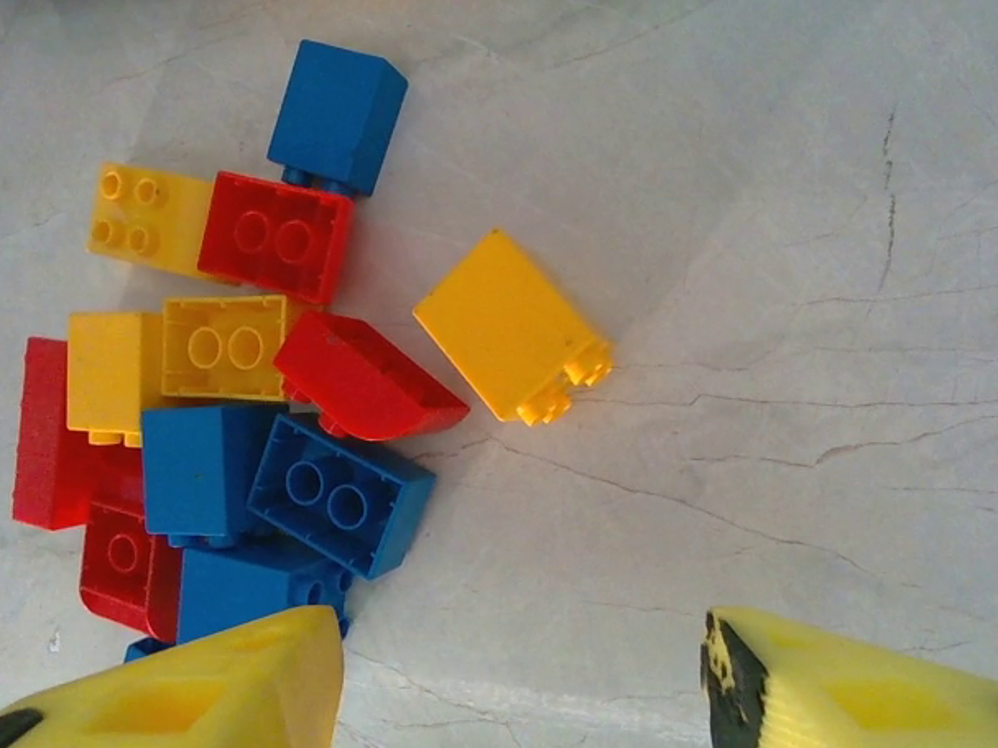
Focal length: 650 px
Is it true that the blue brick near x=347, y=497 is anywhere but the right half of the image?
yes
Scanning the photo from its right edge to its left, does the centre come before or after the blue brick near x=347, y=497?
before
Turn the image upside down: which of the yellow brick near x=520, y=344 or the blue brick near x=347, y=497 would now appear lower?
the yellow brick
